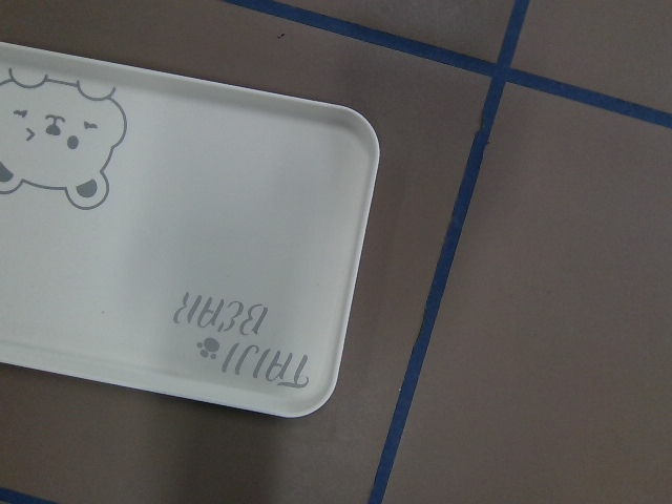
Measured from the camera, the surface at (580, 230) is 354 mm away.
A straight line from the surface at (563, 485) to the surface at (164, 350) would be 311 mm long.
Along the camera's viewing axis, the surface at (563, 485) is 358 mm out.
